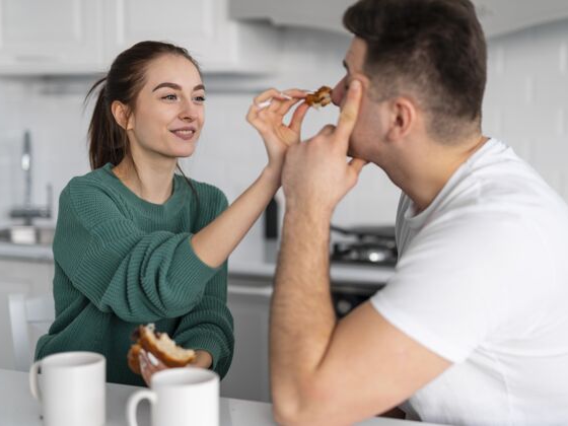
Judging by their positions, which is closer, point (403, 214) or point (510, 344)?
point (510, 344)

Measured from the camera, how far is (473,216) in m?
1.30

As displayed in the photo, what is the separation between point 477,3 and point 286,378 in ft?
6.12

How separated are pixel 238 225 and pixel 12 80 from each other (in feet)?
8.72

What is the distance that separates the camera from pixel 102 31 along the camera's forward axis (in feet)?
11.2

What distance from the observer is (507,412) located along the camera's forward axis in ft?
4.47

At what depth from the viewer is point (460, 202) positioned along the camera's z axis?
137cm

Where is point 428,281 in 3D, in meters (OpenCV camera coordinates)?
(0.21, 0.10, 1.23)

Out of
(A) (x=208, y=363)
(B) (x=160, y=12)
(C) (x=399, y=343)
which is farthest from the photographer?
(B) (x=160, y=12)

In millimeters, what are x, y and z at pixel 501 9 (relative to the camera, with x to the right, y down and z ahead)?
(706, -660, 2749)

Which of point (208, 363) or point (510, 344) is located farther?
point (208, 363)

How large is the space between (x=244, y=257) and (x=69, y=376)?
1931 mm

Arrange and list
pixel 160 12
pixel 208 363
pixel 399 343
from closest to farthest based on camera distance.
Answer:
pixel 399 343
pixel 208 363
pixel 160 12

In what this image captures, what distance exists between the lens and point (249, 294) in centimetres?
295

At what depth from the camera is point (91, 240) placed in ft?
5.53

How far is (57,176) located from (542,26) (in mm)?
2241

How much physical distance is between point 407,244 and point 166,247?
0.46m

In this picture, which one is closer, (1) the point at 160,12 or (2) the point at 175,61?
(2) the point at 175,61

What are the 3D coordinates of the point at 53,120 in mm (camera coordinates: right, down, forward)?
(-1075, -432, 3966)

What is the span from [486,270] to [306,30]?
7.82ft

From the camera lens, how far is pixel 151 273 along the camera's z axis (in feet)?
5.20

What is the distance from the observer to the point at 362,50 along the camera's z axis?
146 centimetres

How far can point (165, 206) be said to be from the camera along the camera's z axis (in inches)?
74.0
